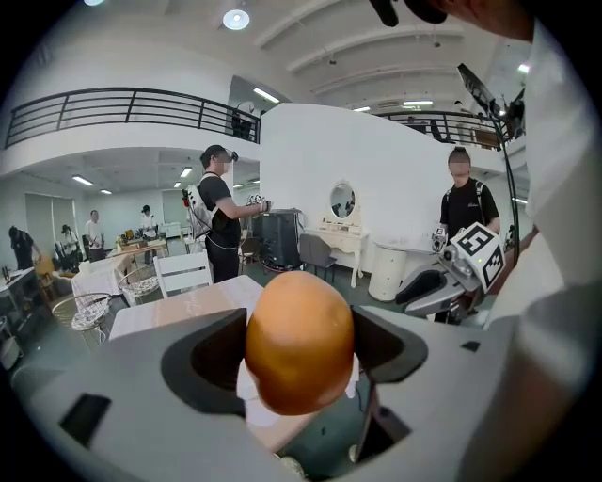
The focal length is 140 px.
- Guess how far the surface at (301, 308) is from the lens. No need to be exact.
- ~7 cm
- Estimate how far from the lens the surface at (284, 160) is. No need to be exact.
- ~291 cm
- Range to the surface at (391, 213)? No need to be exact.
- ~190 cm
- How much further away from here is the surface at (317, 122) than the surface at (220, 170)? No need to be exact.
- ~127 cm
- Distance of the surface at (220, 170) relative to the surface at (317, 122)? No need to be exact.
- ~235 cm
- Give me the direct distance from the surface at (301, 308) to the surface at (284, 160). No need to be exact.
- ~339 cm
